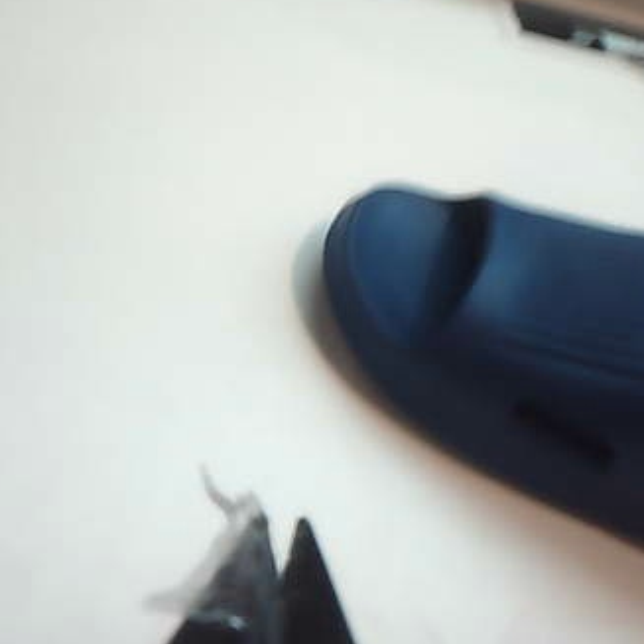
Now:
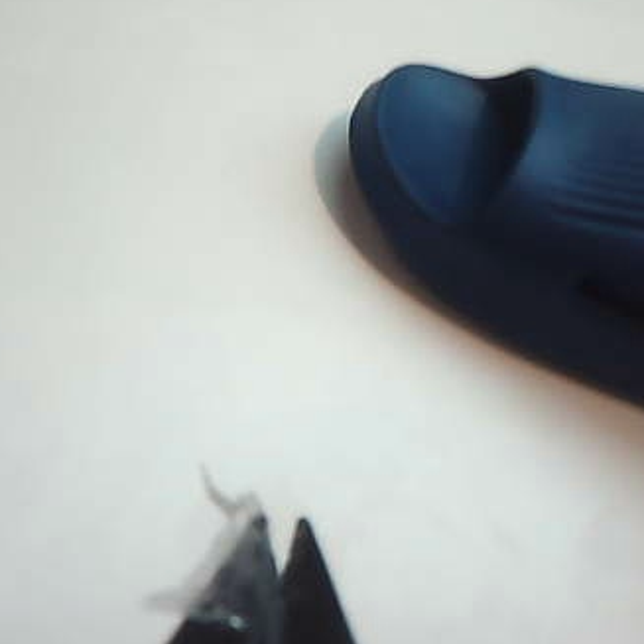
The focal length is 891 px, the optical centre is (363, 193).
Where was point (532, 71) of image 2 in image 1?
[486, 201]
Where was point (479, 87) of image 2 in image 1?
[442, 210]
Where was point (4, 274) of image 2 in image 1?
[15, 391]
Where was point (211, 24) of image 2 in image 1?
[208, 136]
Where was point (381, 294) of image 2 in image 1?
[344, 405]
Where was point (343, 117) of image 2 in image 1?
[320, 232]
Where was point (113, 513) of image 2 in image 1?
[99, 615]
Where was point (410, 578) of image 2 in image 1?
out of view
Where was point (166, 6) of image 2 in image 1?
[168, 119]
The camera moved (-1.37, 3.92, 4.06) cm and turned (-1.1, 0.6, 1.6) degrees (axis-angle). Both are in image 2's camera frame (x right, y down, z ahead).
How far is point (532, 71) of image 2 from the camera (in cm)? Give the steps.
In image 1: (486, 201)
Lens distortion: small
With the camera's turn undone = (486, 201) rotated by (1.1, -0.6, -1.6) degrees = (476, 181)
Disparity in y = 181 - 71 = 110 px
Pixels from centre = 181 - 193 = -12 px
Depth = (focal length × move down - pixels from centre × move ahead) / disparity = (891 × 3.92 - (-12) × 4.06) / 110 = (3492.72 - (-48.72)) / 110 = 3541.44 / 110 = 32.2 cm
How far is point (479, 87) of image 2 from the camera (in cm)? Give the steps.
In image 1: (442, 210)
Lens distortion: small
With the camera's turn undone = (442, 210) rotated by (1.1, -0.6, -1.6) degrees = (433, 191)
Disparity in y = 191 - 87 = 104 px
Pixels from centre = 191 - 193 = -2 px
Depth = (focal length × move down - pixels from centre × move ahead) / disparity = (891 × 3.92 - (-2) × 4.06) / 104 = (3492.72 - (-8.12)) / 104 = 3500.84 / 104 = 33.7 cm
